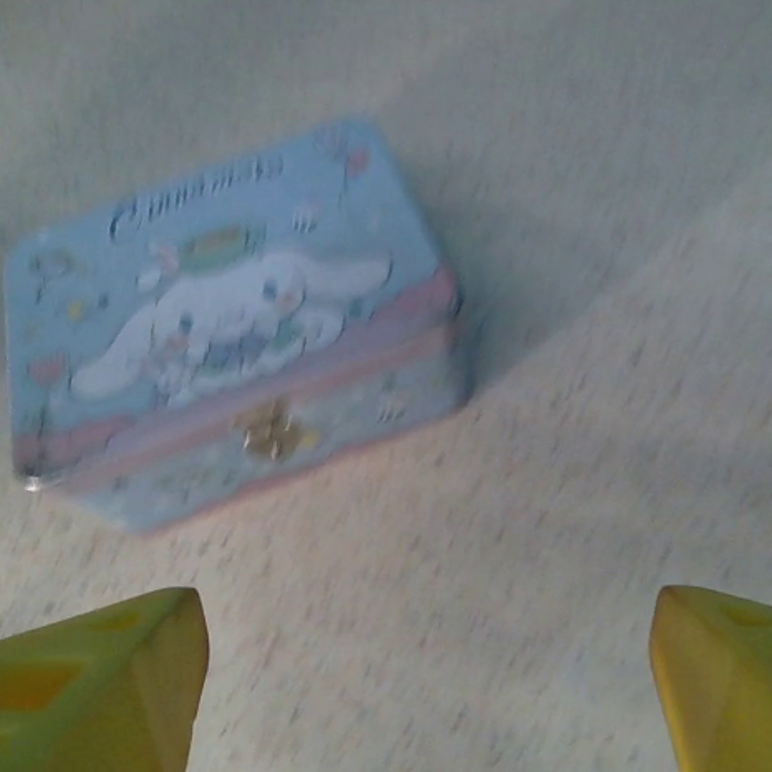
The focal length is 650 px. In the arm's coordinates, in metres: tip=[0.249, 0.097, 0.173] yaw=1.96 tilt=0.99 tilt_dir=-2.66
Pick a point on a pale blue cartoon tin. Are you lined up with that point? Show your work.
Pale blue cartoon tin: at (244, 323)
Going straight down, the gripper lands at: (490, 701)
Gap right in the image ≈ -0.082 m
Gap up in the image ≈ 0.125 m
Image right, in the arm's axes = (cos(yaw), sin(yaw)) = (cos(1.96), sin(1.96)) = (-0.379, 0.925)
Image up, in the arm's axes = (-sin(yaw), cos(yaw)) = (-0.925, -0.379)
Move = gap right · image right + gap up · image up = -0.082 · (-0.379, 0.925) + 0.125 · (-0.925, -0.379) = (-0.085, -0.123) m
New position = tip + move = (0.249, 0.097) + (-0.085, -0.123) = (0.164, -0.026) m
Length of the move = √((-0.085)² + (-0.123)²) = 0.150 m
Lined up (within 0.02 m)? 0.150 ≥ 0.02, so no
